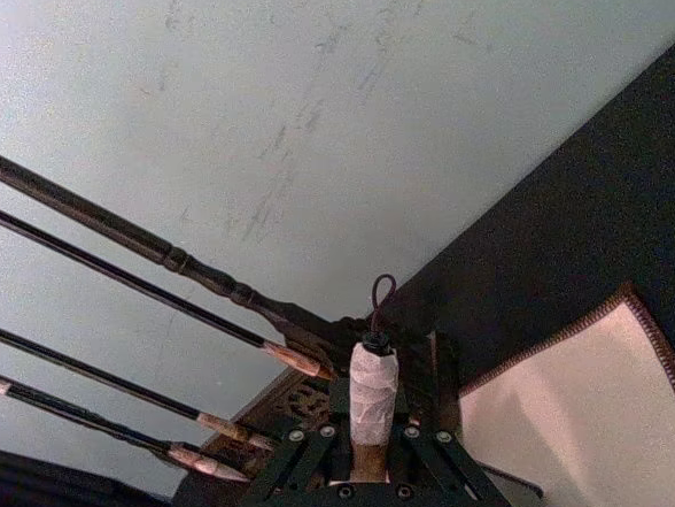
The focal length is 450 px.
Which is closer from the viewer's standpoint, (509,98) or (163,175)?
(509,98)

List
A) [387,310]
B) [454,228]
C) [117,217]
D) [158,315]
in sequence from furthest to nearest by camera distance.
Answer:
[158,315] → [387,310] → [454,228] → [117,217]

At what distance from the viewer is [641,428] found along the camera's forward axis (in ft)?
0.629

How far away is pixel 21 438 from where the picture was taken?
2.830ft

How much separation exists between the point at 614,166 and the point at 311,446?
0.257 m

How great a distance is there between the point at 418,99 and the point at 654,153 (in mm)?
157

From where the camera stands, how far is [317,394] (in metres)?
0.317

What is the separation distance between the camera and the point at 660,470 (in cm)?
17.8

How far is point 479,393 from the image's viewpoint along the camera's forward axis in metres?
0.287

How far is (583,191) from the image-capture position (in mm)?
290

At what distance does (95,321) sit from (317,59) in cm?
45.1

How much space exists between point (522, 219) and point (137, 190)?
0.339 meters

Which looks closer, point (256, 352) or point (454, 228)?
point (454, 228)

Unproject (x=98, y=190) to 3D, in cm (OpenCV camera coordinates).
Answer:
(-22.6, -6.0, 42.8)

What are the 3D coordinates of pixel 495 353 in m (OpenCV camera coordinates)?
(0.104, 0.066, 0.297)

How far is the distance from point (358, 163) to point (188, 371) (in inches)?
16.59

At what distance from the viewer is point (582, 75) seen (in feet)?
1.003

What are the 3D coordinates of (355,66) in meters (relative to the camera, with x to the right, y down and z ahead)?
(0.013, -0.135, 0.323)

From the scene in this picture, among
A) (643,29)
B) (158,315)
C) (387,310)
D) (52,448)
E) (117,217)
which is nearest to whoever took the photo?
(117,217)

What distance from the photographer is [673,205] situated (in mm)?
230

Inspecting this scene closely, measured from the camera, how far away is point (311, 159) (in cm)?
37.9

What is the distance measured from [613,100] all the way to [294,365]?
27.7 cm

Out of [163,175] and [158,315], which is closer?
[163,175]
